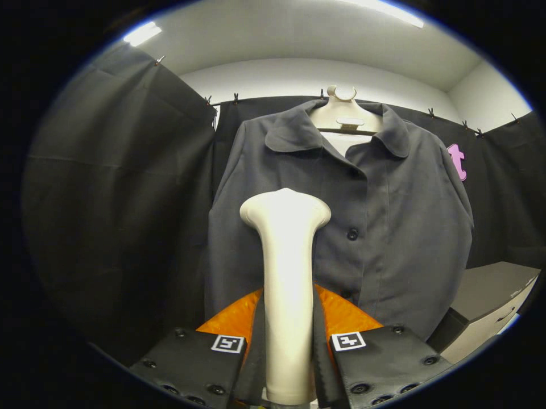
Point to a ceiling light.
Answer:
(141, 33)

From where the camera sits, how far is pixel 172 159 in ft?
2.545

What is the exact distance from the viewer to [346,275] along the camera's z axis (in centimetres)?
22.7

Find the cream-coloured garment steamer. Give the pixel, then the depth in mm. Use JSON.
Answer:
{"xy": [287, 295], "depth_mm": 105}

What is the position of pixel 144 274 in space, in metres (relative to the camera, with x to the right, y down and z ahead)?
(-0.535, 0.314, 0.571)

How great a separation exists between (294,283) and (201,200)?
977mm

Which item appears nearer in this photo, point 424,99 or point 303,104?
point 303,104

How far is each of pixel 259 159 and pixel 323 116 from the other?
162 millimetres

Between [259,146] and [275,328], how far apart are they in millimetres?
293

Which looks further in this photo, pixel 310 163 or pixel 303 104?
pixel 303 104

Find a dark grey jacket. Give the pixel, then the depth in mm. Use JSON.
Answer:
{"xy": [376, 216], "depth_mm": 241}

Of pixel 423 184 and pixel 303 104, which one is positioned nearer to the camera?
pixel 423 184

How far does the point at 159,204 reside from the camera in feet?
2.240

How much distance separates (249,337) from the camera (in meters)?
0.070

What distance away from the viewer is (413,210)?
9.04 inches

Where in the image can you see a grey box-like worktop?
(489,301)

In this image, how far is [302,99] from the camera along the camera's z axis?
108.0cm

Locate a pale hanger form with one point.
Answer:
(344,113)

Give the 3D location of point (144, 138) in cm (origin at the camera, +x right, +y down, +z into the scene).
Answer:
(-54.4, -31.8, 59.7)

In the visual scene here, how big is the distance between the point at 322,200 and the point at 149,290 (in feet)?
2.663

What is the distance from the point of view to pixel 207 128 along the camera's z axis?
112.1 centimetres

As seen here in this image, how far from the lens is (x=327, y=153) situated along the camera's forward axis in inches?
10.26
